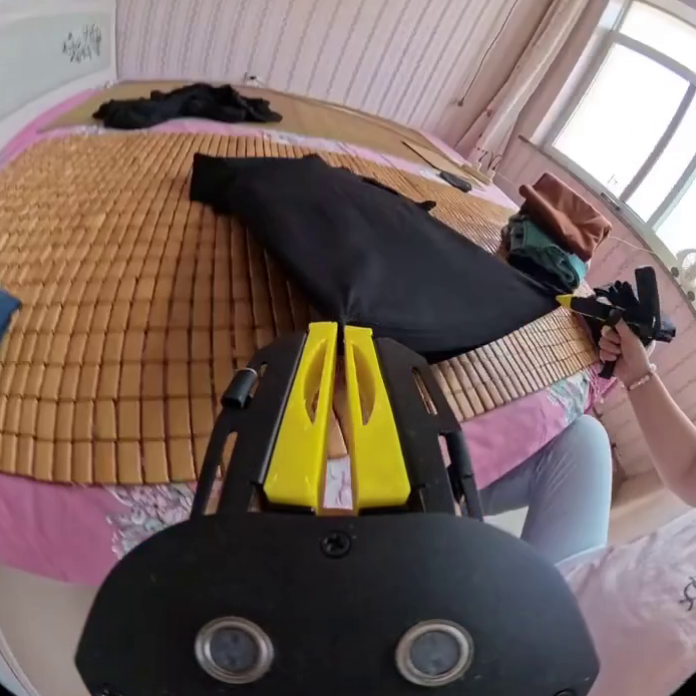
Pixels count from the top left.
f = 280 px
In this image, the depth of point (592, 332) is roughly 0.75 meters.
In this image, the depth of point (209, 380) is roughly 0.30 meters.
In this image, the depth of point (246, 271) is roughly 0.41 meters.
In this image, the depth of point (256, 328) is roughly 0.36 meters.
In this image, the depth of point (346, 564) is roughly 0.05 meters.
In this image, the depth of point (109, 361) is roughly 0.26 meters.
